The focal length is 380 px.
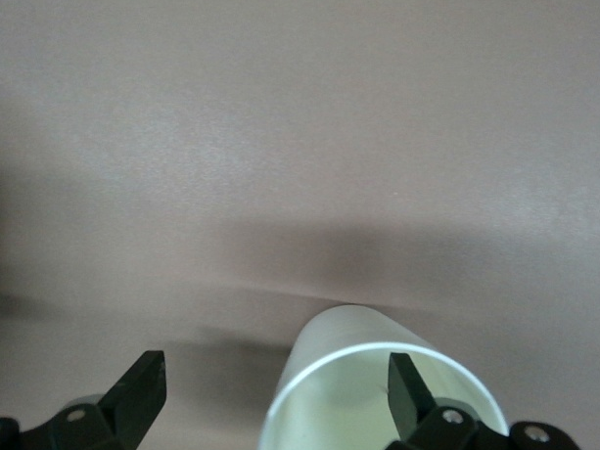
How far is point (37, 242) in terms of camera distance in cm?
19.2

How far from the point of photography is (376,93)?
188mm

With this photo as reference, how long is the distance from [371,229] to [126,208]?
0.12 metres

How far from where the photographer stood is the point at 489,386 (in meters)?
0.20

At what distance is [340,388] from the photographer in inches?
7.64

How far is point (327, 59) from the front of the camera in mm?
187

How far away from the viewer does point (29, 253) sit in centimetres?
19.2

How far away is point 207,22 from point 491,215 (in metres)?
0.17

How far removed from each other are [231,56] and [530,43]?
14.8 centimetres

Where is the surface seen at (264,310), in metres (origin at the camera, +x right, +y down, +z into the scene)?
(-0.018, 0.044, 0.193)

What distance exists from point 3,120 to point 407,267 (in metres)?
0.22

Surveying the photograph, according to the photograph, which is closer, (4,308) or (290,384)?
(290,384)

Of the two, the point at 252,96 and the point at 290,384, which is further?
the point at 252,96

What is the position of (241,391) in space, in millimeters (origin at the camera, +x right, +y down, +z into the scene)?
(-31, 87, 195)

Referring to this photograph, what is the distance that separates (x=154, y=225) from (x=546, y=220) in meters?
0.20

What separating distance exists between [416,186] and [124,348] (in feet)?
0.56

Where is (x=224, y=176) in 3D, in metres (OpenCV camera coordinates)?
(-0.038, -0.024, 0.190)

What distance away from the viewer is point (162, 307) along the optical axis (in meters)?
0.19

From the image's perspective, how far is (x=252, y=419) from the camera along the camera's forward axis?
0.20 meters

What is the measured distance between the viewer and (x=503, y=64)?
0.19 m
